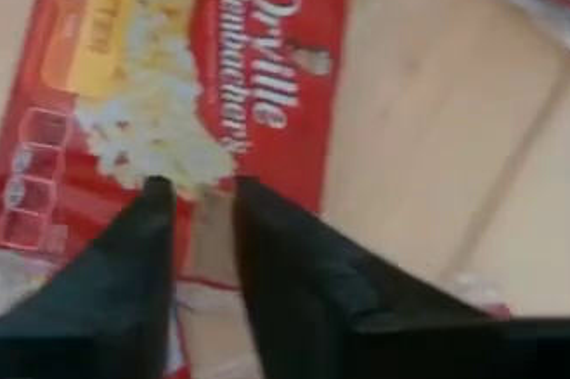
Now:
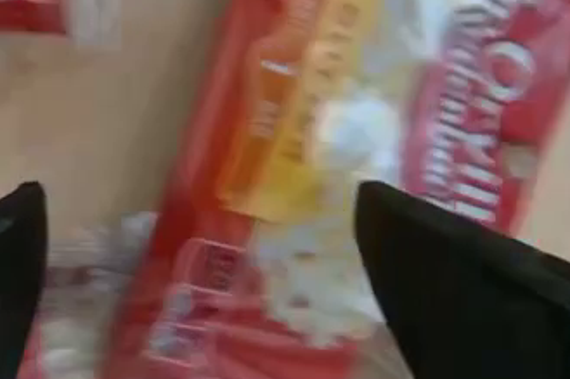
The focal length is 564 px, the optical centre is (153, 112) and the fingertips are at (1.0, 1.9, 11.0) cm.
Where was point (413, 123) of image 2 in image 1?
[199, 31]
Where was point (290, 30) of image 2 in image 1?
out of view
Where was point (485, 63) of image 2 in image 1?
out of view
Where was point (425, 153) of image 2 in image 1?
[216, 51]
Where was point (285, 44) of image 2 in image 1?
out of view
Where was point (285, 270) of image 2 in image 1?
[104, 133]
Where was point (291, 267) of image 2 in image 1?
[110, 131]
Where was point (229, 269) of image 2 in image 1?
[60, 130]
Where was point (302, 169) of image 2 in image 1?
[105, 57]
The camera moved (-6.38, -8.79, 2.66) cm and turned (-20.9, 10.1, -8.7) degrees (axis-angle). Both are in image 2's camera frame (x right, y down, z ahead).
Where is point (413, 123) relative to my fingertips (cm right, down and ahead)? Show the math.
Match in image 1: (199, 31)
Lens distortion: small
With the camera's turn undone = (199, 31) rotated by (20.9, -10.1, 8.7) degrees = (129, -200)
Parallax in y = -200 − 123 = -323 px
Pixels from centre = -200 − 112 = -312 px
Depth = (focal length × move down − pixels from centre × move ahead) ÷ parallax = (564 × (-8.79) − (-312) × 2.66) ÷ (-323) = (-4957.56 − (-829.92)) ÷ (-323) = -4127.64 ÷ (-323) = 12.8 cm
Right of the camera = (x − centre x) × depth ÷ focal length = (413 − 153) × 12.8 ÷ 564 = 5.9 cm
Down from the camera = (y − centre y) × depth ÷ focal length = (123 − 112) × 12.8 ÷ 564 = 0.2 cm
From the fingertips = (right, down, depth) − fingertips = (5.9, 0.2, 12.8) − (1.0, 1.9, 11.0) = (4.9, -1.7, 1.8) cm
Would the fingertips close on that exact spot? no
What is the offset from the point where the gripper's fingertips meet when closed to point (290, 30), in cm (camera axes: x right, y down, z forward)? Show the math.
Match in image 1: out of view, so can't triangulate
Depth by eye ≈ 10.9 cm
Right of the camera = (x − centre x) × depth ÷ focal length = (290 − 153) × 10.9 ÷ 564 = 2.6 cm
Down from the camera = (y − centre y) × depth ÷ focal length = (30 − 112) × 10.9 ÷ 564 = -1.6 cm
From the fingertips = (right, down, depth) − fingertips = (2.6, -1.6, 10.9) − (1.0, 1.9, 11.0) = (1.6, -3.5, -0.1) cm
Would the fingertips close on that exact spot? no
